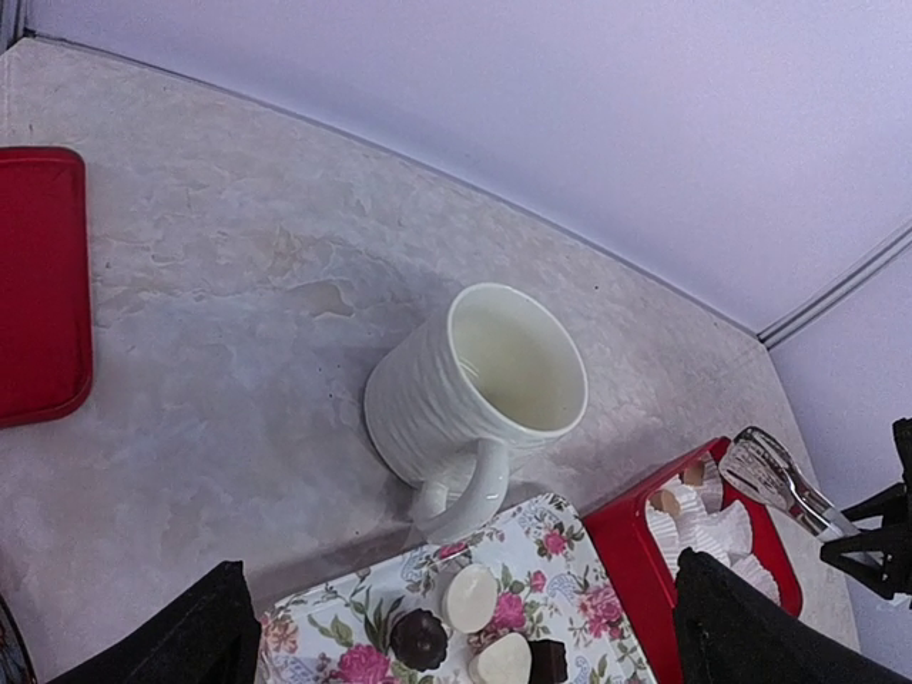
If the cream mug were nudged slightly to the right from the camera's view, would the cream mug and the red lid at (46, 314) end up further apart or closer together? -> further apart
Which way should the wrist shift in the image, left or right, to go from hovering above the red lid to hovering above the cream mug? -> right
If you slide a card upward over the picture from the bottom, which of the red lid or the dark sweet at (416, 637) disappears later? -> the red lid
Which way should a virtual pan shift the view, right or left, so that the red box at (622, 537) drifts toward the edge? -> left
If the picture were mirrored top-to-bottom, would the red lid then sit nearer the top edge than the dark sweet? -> no
